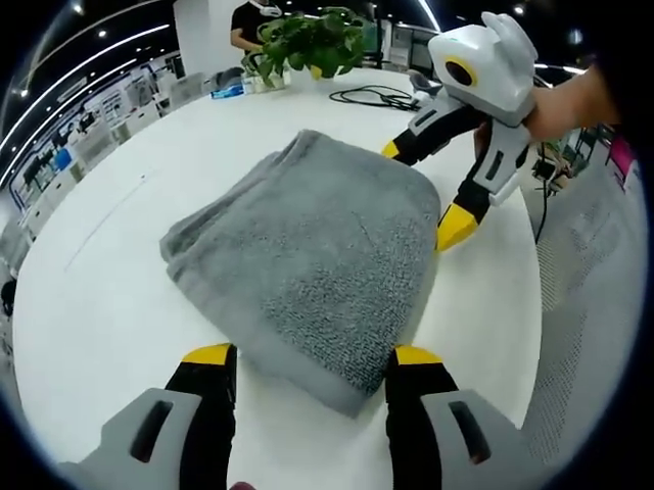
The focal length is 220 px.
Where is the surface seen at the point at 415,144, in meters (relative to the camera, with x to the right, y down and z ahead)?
(0.091, -0.102, 0.179)

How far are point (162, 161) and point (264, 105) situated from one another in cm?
29.7

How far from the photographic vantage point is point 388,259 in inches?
5.22

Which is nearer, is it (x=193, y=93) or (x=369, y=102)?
(x=369, y=102)

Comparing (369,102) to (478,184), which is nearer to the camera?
(478,184)

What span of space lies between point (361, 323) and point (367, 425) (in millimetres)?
68

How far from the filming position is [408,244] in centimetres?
13.9

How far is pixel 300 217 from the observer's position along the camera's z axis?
154 millimetres

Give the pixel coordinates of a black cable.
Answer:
(378, 97)

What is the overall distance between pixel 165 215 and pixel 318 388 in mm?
249

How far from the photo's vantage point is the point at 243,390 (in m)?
0.110

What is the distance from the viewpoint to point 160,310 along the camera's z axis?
14.1 cm

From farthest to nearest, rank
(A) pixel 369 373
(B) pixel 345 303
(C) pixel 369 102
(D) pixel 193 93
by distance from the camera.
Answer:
(D) pixel 193 93 → (C) pixel 369 102 → (B) pixel 345 303 → (A) pixel 369 373

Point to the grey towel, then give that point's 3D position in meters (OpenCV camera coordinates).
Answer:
[312, 261], at (-0.005, 0.008, 0.132)

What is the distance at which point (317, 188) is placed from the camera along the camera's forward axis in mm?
172

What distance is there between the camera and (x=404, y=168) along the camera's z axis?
178mm

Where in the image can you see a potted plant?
[306, 41]

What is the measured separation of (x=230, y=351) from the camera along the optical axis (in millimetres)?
93

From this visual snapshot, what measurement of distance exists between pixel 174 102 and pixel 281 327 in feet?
9.243

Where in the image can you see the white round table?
(103, 276)

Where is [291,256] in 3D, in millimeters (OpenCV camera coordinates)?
(-18, 5, 134)
